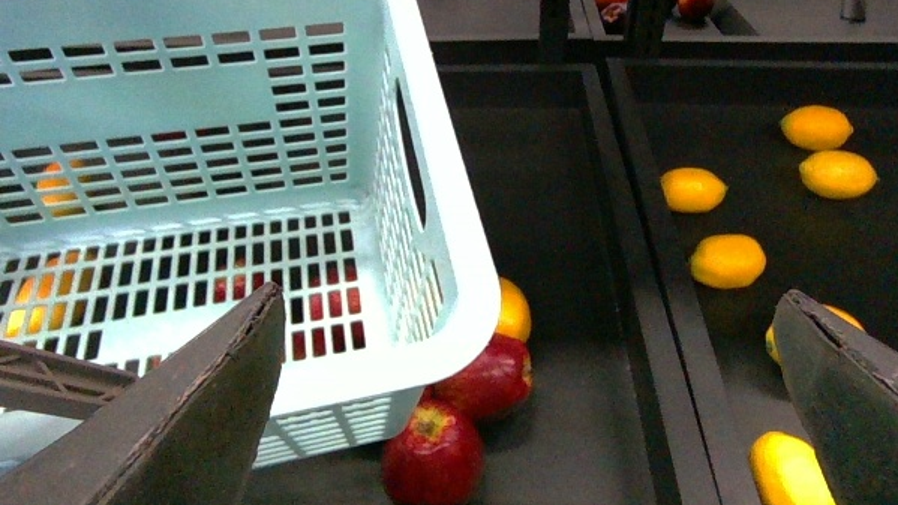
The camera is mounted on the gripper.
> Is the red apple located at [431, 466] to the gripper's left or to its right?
Left, I think.
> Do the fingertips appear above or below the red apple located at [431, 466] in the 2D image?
In the 2D image, the fingertips are above the red apple located at [431, 466].
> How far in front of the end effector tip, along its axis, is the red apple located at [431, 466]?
Around 18.4 centimetres forward.
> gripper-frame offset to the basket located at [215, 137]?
Move 19.9 centimetres left, 12.0 centimetres down and 30.5 centimetres forward.
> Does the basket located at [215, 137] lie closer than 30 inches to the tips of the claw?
yes
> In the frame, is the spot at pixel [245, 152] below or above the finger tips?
In the frame, the spot at pixel [245, 152] is above the finger tips.
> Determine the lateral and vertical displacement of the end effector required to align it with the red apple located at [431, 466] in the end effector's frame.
Move 4.4 centimetres left and 31.9 centimetres down.
